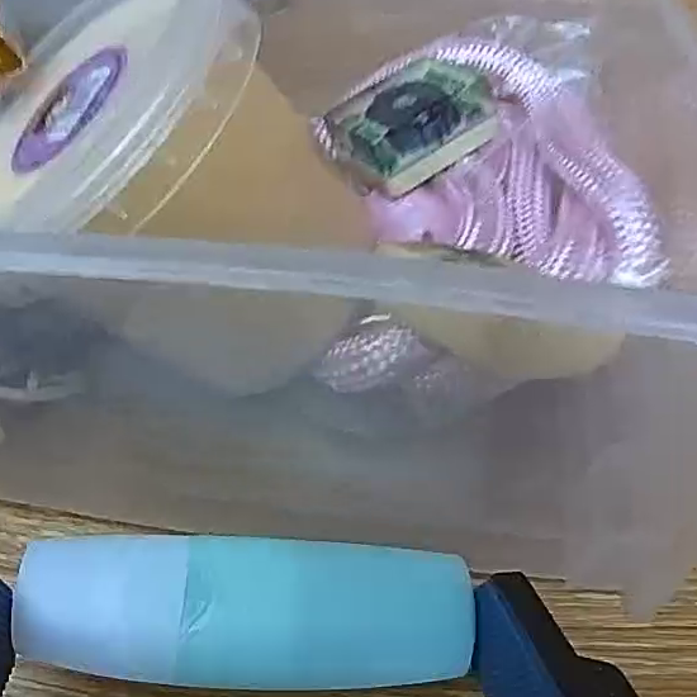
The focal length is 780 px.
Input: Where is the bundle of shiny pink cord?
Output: The pink cord is inside the clear plastic bin.
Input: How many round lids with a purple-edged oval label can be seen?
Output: There is one round lid with a purple-edged oval label.
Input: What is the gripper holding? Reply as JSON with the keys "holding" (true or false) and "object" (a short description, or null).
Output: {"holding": true, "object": "pale blue and turquoise tube-shaped item"}
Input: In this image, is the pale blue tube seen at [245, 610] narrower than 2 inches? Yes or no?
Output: yes
